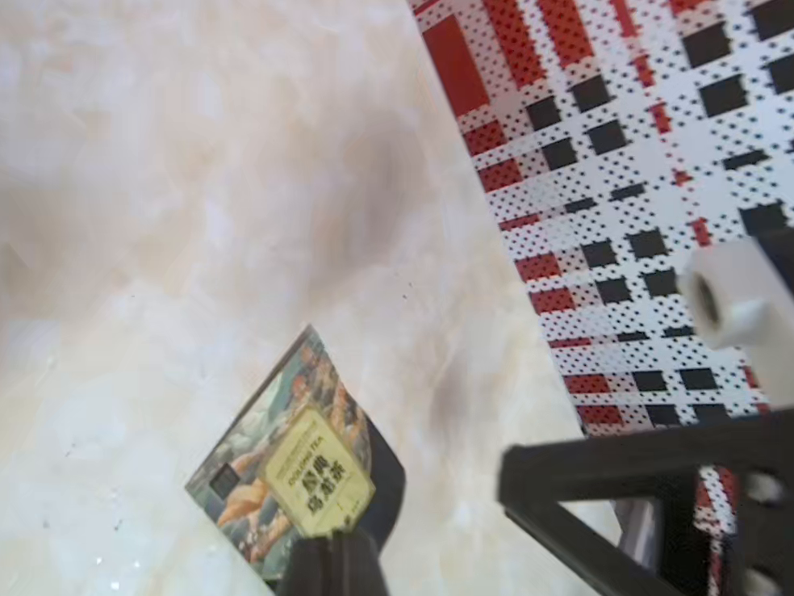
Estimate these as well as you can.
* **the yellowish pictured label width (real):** 3.9 cm
